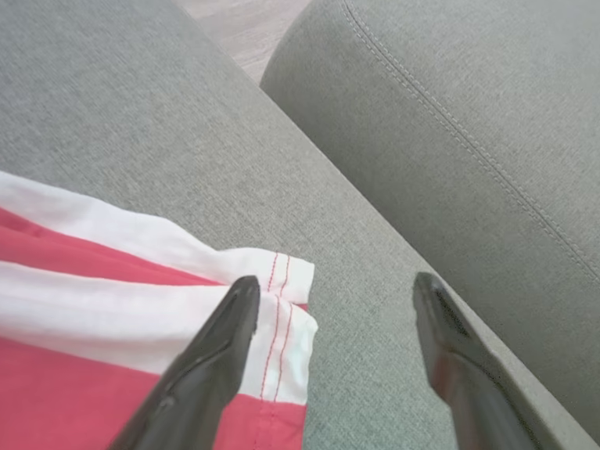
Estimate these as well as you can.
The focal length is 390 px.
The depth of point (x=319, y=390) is 143 millimeters.
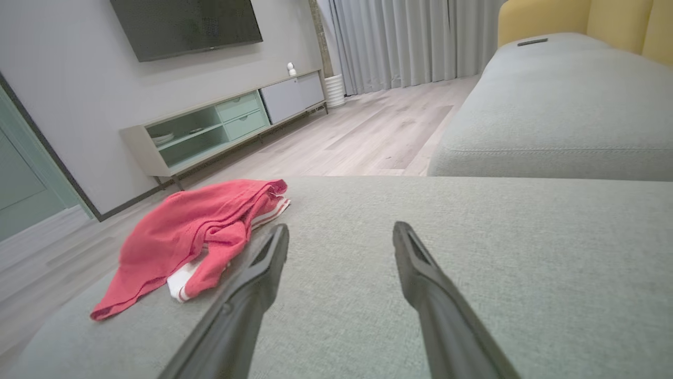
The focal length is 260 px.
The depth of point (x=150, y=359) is 221 millimeters.
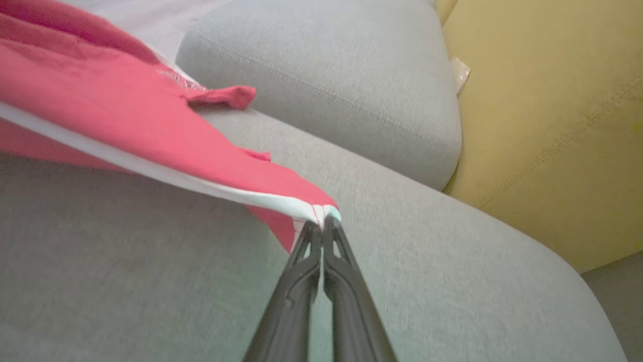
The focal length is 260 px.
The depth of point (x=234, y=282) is 151 millimeters.
